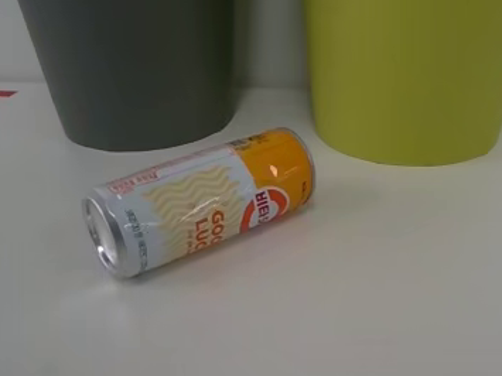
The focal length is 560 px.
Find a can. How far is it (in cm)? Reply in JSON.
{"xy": [136, 224], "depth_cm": 28.8}
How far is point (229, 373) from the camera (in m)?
0.249
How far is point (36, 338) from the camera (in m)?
0.272
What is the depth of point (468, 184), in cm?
39.6
